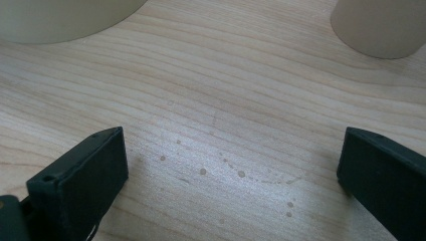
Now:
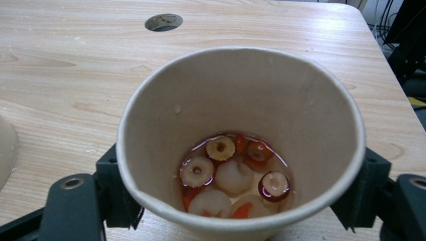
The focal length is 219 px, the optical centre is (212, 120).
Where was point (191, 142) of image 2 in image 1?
out of view
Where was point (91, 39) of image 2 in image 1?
out of view
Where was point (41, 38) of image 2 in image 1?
out of view
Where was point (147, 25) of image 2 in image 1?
out of view
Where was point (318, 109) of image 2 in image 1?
out of view
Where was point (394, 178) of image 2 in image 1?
out of view
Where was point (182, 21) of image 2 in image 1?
out of view
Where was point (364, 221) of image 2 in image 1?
on the gripper
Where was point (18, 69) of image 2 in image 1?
out of view
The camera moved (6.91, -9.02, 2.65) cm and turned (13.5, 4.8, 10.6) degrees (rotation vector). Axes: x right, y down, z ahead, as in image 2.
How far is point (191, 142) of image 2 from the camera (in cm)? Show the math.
In image 1: out of view, so can't triangulate
Depth by eye ≈ 12.4 cm
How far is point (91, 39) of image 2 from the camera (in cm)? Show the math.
In image 1: out of view, so can't triangulate
Depth by eye ≈ 26.2 cm
